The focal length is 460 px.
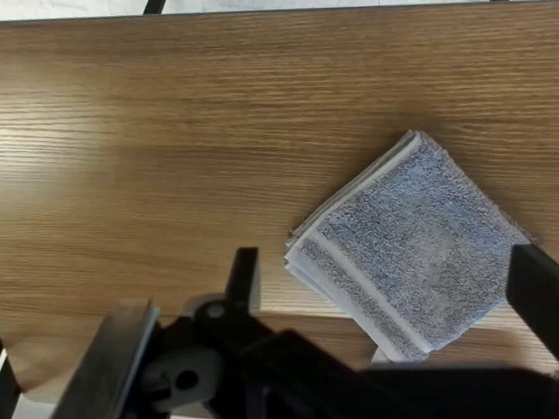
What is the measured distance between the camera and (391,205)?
397mm

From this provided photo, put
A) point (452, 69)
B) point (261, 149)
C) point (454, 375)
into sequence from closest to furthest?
1. point (454, 375)
2. point (452, 69)
3. point (261, 149)

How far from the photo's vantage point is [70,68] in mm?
419

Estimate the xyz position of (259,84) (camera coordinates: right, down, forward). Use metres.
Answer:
(-0.016, -0.106, 0.394)

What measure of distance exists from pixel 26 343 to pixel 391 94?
527 millimetres

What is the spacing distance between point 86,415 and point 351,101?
34.1 cm

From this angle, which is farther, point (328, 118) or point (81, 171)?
point (81, 171)

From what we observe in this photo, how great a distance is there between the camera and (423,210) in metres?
0.394

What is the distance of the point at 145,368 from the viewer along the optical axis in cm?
10.0

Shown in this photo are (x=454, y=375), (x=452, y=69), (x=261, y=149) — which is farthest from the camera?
(x=261, y=149)

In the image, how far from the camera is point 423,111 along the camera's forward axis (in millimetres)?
378

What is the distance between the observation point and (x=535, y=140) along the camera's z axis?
1.220 ft

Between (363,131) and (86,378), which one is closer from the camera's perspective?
(86,378)

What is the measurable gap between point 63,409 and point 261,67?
1.118 feet

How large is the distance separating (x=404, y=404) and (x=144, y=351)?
5.6 cm

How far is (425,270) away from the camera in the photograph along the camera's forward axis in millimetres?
418

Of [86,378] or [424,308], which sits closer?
[86,378]

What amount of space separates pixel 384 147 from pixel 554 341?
28.4cm

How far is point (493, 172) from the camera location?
0.388 meters

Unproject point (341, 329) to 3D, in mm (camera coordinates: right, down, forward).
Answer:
(67, 128, 489)

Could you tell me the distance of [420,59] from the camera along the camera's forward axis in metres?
0.363

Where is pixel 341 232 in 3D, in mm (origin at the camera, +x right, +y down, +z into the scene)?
(56, 21, 417)

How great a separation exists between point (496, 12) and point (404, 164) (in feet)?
0.435
